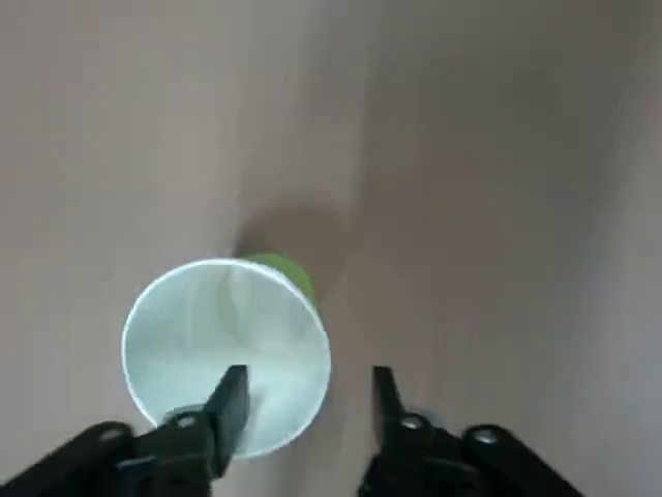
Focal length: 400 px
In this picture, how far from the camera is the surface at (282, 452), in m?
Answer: 0.243
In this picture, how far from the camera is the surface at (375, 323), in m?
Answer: 0.231
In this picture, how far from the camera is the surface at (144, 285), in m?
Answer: 0.230
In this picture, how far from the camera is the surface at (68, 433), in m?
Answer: 0.243
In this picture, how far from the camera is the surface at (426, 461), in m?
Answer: 0.087
